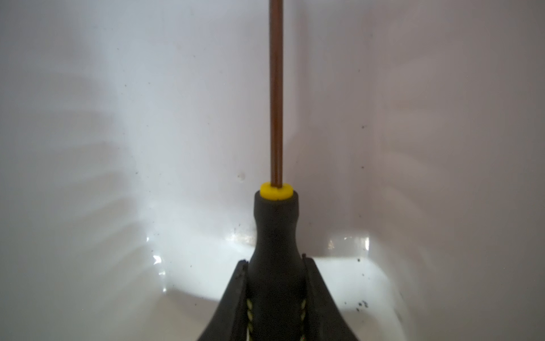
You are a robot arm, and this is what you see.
The surface at (84,151) appears at a camera distance of 8.8 centimetres.
The surface at (314,76) is at a depth of 8.2 centimetres.
The surface at (117,26) has a depth from the camera of 8.7 centimetres.
The z-distance from the camera to the surface at (318,171) is 9.4 centimetres.
The surface at (207,184) sits 10.3 centimetres from the camera.
The depth of the surface at (337,71) is 8.0 centimetres.
